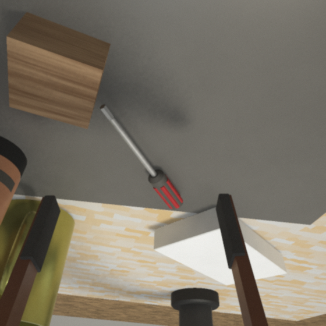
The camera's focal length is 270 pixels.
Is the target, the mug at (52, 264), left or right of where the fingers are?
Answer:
For the mug at (52, 264), it's left.
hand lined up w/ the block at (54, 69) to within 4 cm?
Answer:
No.
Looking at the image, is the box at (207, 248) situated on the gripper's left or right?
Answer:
I'd say right.
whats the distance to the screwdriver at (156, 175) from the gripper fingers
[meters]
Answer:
Looks like 0.07 m.
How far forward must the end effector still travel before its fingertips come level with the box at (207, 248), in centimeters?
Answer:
Roughly 6 cm ahead of the tips.
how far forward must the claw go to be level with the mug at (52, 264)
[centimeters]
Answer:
That'd be 3 cm.
